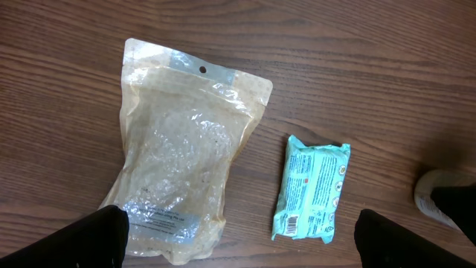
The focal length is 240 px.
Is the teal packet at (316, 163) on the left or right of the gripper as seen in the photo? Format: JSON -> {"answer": "right"}
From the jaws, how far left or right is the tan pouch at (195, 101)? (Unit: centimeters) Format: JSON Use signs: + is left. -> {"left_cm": 4.4}
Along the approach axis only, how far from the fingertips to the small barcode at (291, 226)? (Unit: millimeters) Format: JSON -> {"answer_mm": 140}
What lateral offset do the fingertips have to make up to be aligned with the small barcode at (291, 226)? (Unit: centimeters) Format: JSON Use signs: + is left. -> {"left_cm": -6.4}
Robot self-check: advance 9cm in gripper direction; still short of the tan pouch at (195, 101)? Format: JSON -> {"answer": true}
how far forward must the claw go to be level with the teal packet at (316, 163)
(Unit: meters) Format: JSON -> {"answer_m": 0.162}
